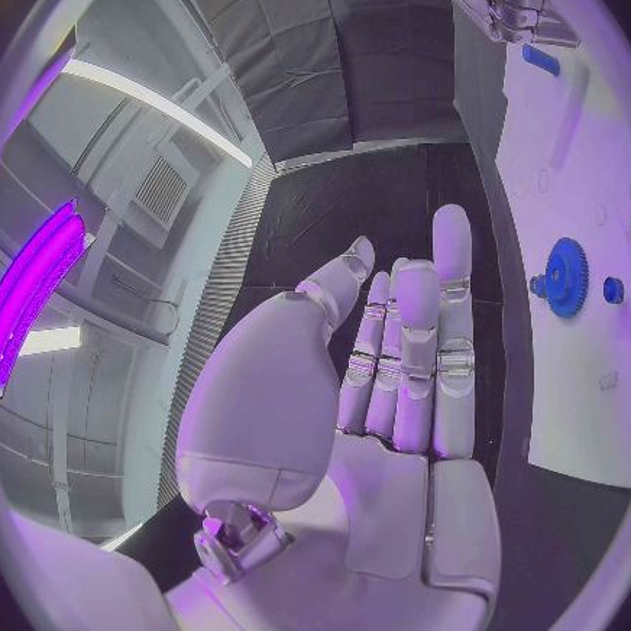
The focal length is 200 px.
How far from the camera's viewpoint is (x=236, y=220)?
54.11 inches

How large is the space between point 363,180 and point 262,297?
77.8cm

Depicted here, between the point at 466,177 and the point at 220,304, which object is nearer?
the point at 466,177

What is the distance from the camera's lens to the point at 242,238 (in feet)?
4.165

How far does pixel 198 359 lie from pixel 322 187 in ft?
3.790

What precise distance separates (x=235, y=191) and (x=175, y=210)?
64.1 centimetres

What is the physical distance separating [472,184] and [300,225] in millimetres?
992

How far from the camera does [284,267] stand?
101.7 centimetres

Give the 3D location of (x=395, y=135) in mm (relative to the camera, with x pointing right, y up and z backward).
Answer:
(528, 980, -1042)

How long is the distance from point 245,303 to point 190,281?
2.356 ft

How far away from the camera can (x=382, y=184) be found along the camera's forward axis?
94.4 cm

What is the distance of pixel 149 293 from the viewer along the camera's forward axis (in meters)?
1.505

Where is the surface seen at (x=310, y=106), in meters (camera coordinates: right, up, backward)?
(-0.046, 1.061, -0.976)

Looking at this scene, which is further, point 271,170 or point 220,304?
point 271,170

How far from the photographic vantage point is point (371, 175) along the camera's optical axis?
3.270ft

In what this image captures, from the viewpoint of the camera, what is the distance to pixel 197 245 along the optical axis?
1492mm

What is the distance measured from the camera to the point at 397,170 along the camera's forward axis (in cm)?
94.5

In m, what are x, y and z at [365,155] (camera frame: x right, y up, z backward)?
(0.312, 0.828, -1.077)

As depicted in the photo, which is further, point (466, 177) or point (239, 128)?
point (239, 128)

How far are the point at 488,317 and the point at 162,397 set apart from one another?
200.7 centimetres

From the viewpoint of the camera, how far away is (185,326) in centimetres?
126.5

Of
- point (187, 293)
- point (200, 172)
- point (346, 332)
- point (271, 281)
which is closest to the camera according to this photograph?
point (346, 332)

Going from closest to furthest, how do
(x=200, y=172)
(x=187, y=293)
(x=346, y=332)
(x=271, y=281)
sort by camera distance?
1. (x=346, y=332)
2. (x=271, y=281)
3. (x=187, y=293)
4. (x=200, y=172)
